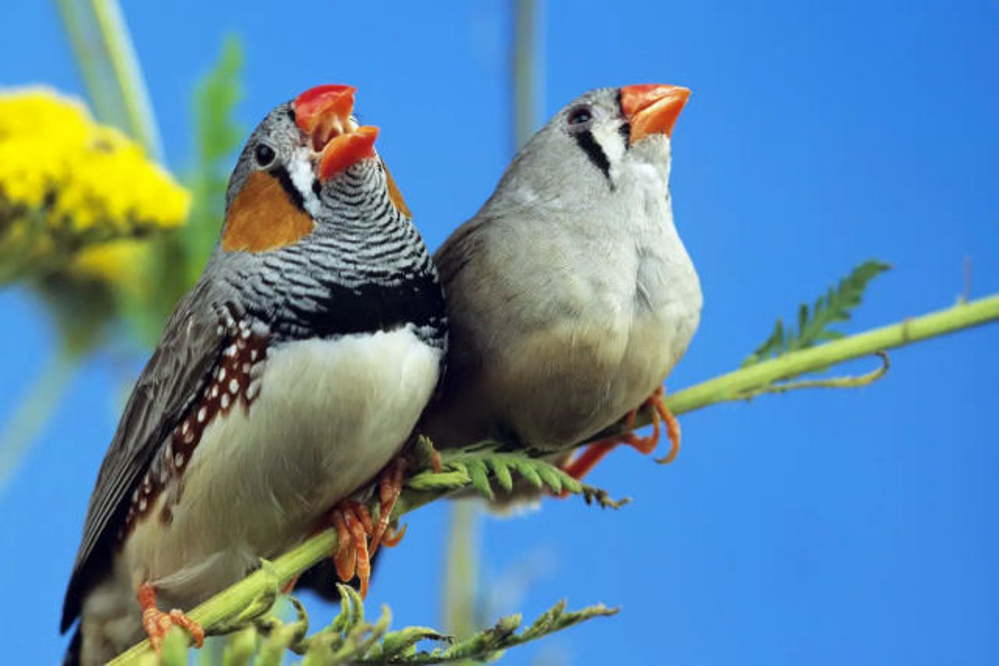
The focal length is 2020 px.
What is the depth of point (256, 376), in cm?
28.9
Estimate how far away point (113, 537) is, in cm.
31.7
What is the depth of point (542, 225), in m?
0.32
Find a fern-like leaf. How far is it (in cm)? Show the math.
Position in the image: (501, 474)
Edge pixels: (408, 479), (625, 501)
Apparent size = sqrt((625 - 408)^2 + (501 - 479)^2) = 218 px
True size ≈ 3.0 cm
Depth = focal length * true size / apparent size = 2020 * 3.0 / 218 = 27.8 cm
